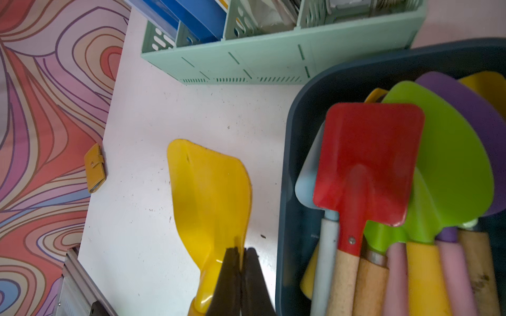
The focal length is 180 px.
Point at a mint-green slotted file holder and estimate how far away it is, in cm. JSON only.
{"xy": [253, 57], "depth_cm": 19.9}
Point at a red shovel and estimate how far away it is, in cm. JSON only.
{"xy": [373, 133], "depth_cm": 14.3}
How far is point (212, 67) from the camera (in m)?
0.250
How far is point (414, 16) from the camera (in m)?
0.114
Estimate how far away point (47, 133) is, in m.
0.441
